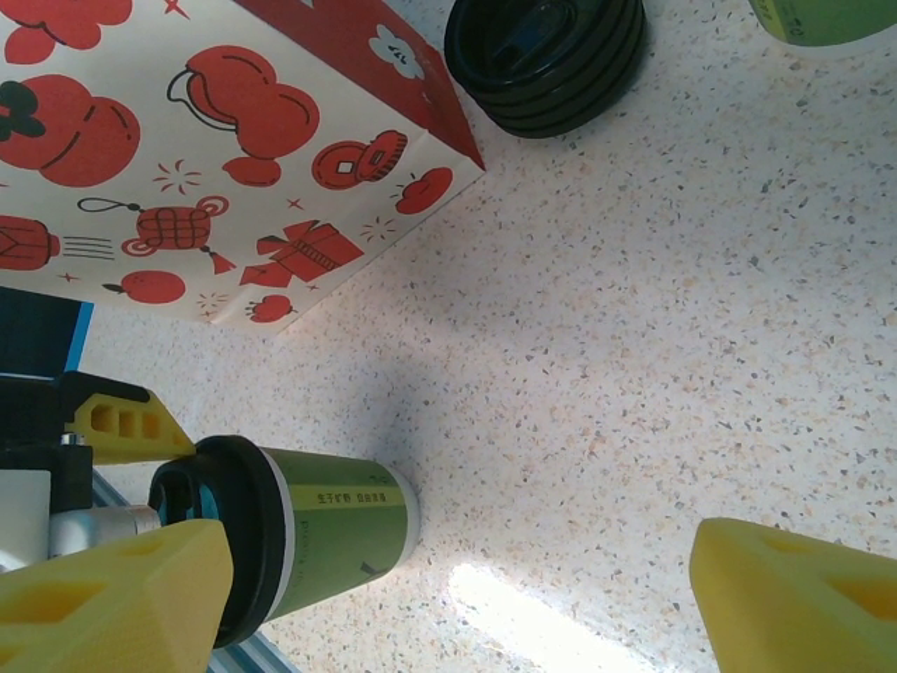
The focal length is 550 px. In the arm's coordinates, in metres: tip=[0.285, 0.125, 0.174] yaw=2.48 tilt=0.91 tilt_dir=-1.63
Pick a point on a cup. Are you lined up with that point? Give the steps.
Cup: at (344, 526)
Spot straight below the gripper: (700, 506)
Offset right in the image ≈ -0.142 m
Offset up in the image ≈ -0.009 m
Image right, in the arm's axes = (cos(yaw), sin(yaw)) = (cos(2.48), sin(2.48)) = (-0.789, 0.614)
Image up, in the arm's axes = (-sin(yaw), cos(yaw)) = (-0.614, -0.789)
Move = offset right × image right + offset up × image up = -0.142 × (-0.789, 0.614) + (-0.009) × (-0.614, -0.789) = (0.118, -0.080) m
Target = tip + move = (0.285, 0.125) + (0.118, -0.080) = (0.403, 0.045) m
Distance to move = √(0.118² + (-0.080)²) = 0.143 m
Lined up (within 0.02 m)? 0.143 ≥ 0.02, so no
